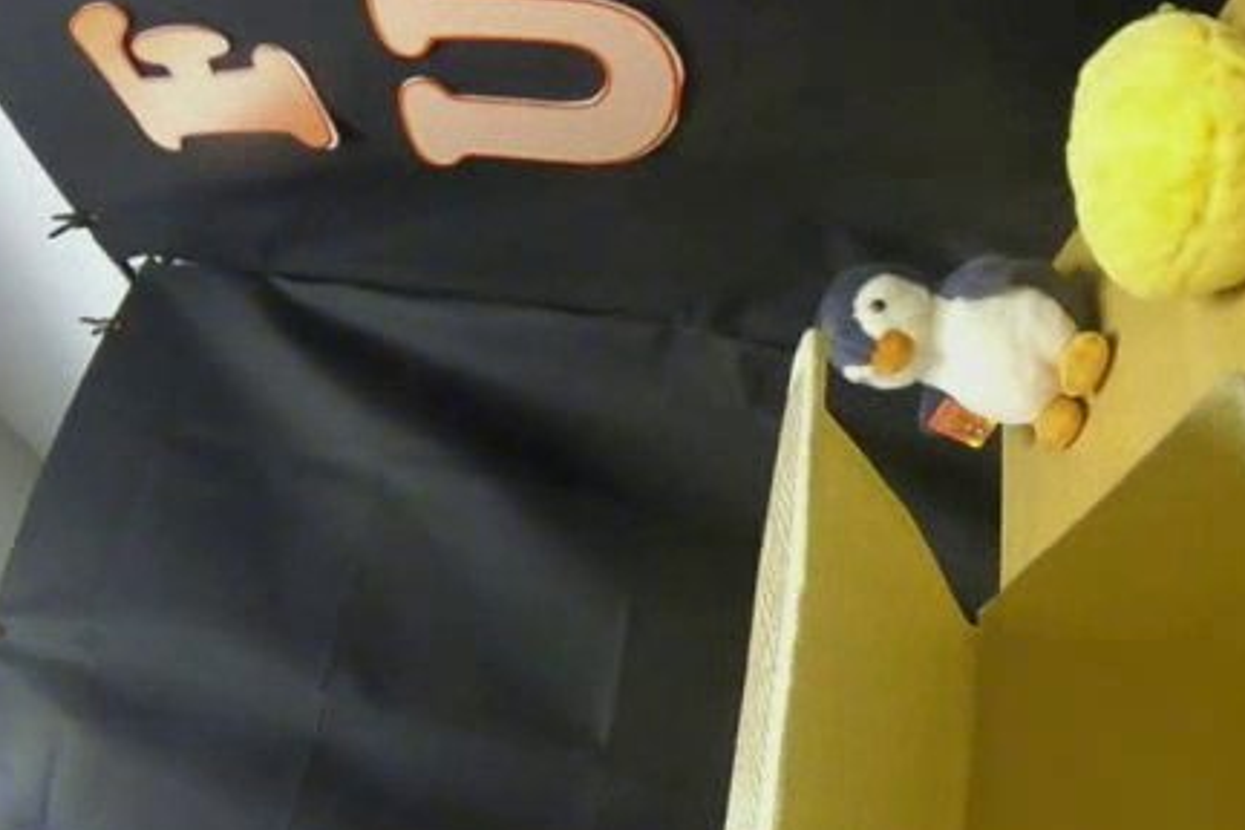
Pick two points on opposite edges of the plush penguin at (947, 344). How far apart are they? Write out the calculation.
Real span ≈ 20.8 cm
Edge pixels: (826, 335), (1108, 358)
Span in pixels = √((1108 - 826)² + (358 - 335)²) = 283 px
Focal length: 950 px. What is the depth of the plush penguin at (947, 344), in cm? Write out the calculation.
Depth = focal length × real span / span in pixels = 950 × 20.8 / 283 = 69.8 cm
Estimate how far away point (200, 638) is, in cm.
107.1
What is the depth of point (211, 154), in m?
0.976
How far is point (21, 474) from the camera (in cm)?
248.9
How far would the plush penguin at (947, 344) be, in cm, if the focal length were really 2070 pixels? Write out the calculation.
Depth = focal length × real span / span in pixels = 2070 × 20.8 / 283 = 152.1 cm
